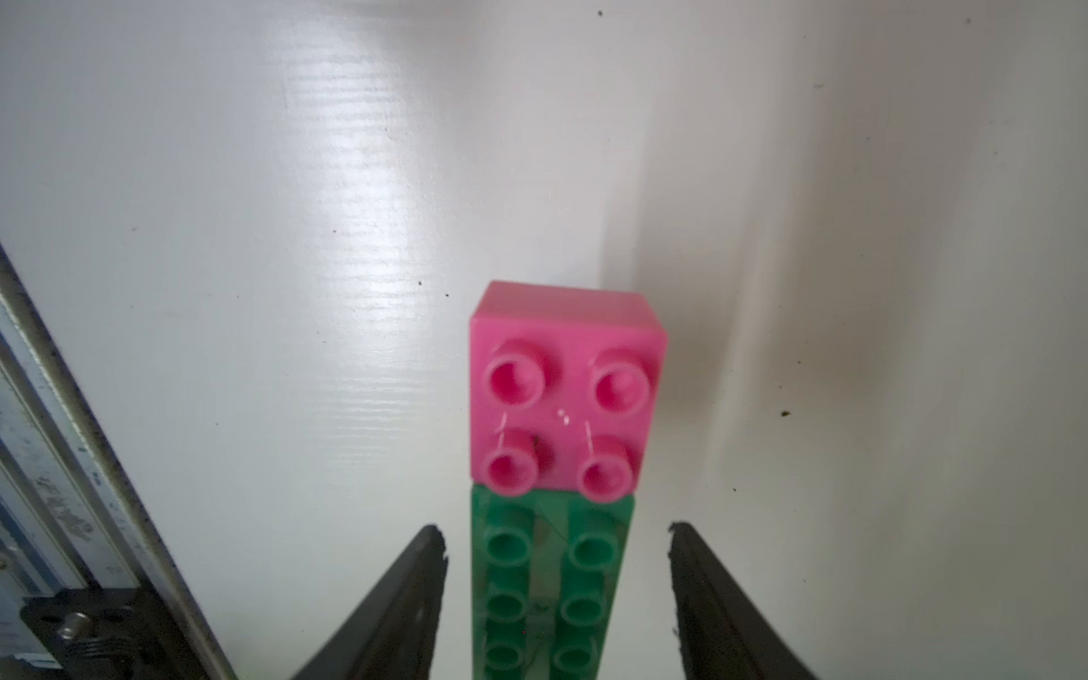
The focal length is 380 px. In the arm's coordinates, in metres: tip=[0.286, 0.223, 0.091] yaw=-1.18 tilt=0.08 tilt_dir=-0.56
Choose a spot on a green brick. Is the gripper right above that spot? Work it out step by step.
Green brick: at (548, 588)
Spot straight below the gripper: (551, 552)
Error right in the picture ~ -0.002 m
Error up in the picture ~ -0.004 m
Picture right, in the arm's axes = (cos(yaw), sin(yaw)) = (cos(-1.18), sin(-1.18)) = (0.381, -0.925)
Picture up, in the arm's axes = (-sin(yaw), cos(yaw)) = (0.925, 0.381)
Move = error right * picture right + error up * picture up = -0.002 * (0.381, -0.925) + (-0.004) * (0.925, 0.381) = (-0.004, 0.000) m
Target = tip + move = (0.286, 0.223) + (-0.004, 0.000) = (0.282, 0.223) m
Length of the move = sqrt((-0.004)**2 + 0.000**2) = 0.004 m
Lined up (within 0.02 m)? 0.004 < 0.02, so yes
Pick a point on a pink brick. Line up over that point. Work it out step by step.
Pink brick: at (565, 388)
Spot straight below the gripper: (551, 552)
Error right in the picture ~ 0.002 m
Error up in the picture ~ 0.045 m
Picture right, in the arm's axes = (cos(yaw), sin(yaw)) = (cos(-1.18), sin(-1.18)) = (0.381, -0.925)
Picture up, in the arm's axes = (-sin(yaw), cos(yaw)) = (0.925, 0.381)
Move = error right * picture right + error up * picture up = 0.002 * (0.381, -0.925) + 0.045 * (0.925, 0.381) = (0.042, 0.015) m
Target = tip + move = (0.286, 0.223) + (0.042, 0.015) = (0.328, 0.238) m
Length of the move = sqrt(0.042**2 + 0.015**2) = 0.045 m
Lined up before the move (within 0.02 m)? 0.045 >= 0.02, so no
